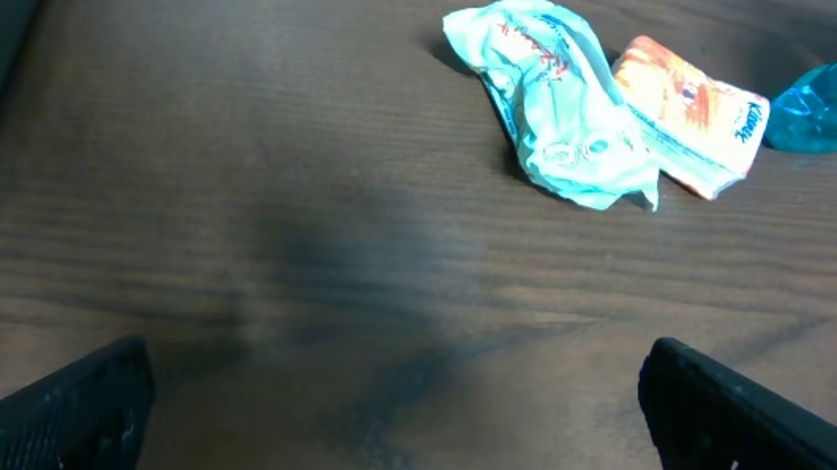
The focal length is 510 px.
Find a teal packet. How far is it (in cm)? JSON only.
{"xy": [521, 38], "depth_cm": 22.6}
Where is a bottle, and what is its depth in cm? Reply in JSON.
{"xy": [834, 108], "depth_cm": 24.2}
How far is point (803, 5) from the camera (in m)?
0.348
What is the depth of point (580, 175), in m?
0.211
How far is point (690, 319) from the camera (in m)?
0.213
